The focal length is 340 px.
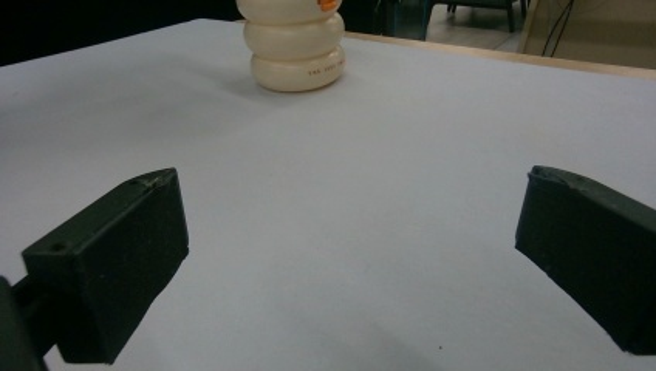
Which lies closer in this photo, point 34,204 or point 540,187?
point 540,187

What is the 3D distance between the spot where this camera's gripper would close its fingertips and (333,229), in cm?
7.7

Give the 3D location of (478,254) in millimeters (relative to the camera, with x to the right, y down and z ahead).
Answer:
(76, 34, 167)

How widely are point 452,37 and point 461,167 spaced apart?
10.094 feet

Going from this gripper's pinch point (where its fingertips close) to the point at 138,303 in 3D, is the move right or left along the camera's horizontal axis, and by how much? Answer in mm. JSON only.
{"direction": "left", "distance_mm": 48}

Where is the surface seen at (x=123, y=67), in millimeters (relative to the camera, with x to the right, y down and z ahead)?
(-280, -164, 458)

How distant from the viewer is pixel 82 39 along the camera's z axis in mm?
709

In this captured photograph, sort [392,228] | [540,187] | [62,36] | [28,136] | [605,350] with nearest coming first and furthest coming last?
[540,187] → [605,350] → [392,228] → [28,136] → [62,36]

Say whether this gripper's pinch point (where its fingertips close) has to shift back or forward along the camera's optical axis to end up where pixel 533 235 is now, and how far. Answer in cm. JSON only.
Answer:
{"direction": "back", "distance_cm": 2.8}

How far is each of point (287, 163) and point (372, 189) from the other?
6.8cm

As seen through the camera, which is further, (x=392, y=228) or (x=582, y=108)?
(x=582, y=108)

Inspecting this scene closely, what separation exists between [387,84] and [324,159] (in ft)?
0.492

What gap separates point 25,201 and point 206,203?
0.131 m

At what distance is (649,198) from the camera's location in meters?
0.186

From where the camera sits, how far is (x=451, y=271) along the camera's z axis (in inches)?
6.29

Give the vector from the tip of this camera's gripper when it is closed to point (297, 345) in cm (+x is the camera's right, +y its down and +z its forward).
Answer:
(-2.1, 5.7, 2.5)

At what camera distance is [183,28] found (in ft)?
2.076

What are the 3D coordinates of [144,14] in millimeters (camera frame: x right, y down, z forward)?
(-417, -394, 763)

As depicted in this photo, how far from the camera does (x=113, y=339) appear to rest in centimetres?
6.1

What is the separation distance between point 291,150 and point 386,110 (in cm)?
9.9

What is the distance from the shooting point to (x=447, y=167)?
225 millimetres

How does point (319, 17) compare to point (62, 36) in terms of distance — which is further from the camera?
point (62, 36)

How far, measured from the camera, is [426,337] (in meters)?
0.136

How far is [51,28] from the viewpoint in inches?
26.49

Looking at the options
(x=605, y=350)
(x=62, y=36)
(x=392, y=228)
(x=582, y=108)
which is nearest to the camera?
(x=605, y=350)

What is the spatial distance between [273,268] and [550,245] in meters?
0.123

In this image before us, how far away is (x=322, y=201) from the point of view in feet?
0.681
